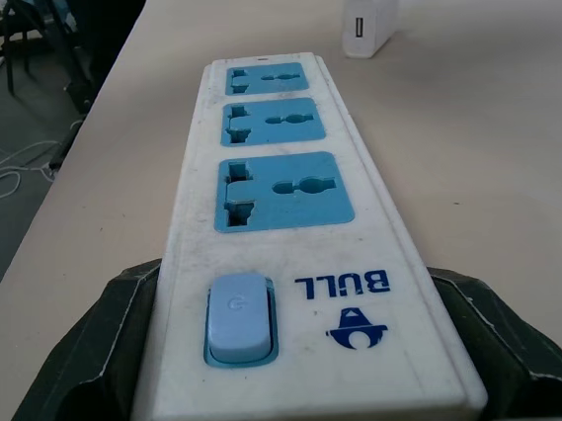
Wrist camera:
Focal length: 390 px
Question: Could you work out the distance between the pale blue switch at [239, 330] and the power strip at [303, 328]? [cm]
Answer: 1.1cm.

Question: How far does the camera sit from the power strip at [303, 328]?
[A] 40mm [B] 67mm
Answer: [B]

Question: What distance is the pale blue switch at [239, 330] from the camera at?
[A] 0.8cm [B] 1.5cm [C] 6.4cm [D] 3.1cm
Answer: [C]

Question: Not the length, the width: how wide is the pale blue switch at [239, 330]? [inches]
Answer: 0.4in.

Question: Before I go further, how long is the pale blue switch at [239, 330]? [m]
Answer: 0.016m.

